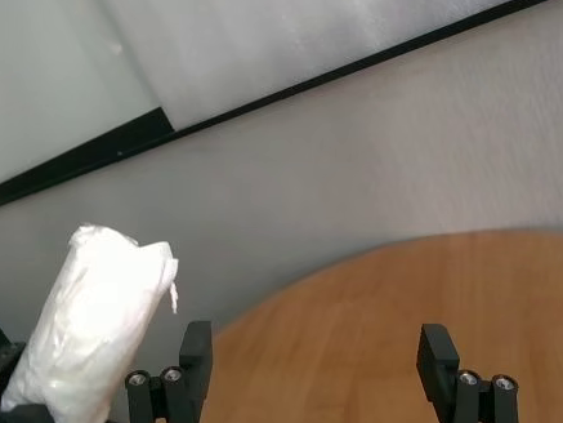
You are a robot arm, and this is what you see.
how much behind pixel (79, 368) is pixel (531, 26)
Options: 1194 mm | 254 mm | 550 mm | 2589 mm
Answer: 254 mm
